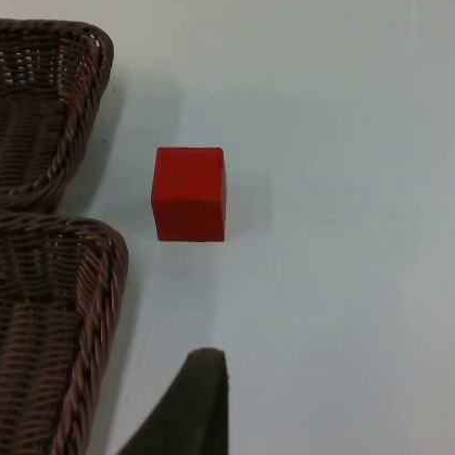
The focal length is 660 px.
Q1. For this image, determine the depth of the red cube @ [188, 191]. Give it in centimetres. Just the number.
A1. 44.8

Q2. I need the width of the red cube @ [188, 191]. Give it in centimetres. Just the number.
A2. 5.0

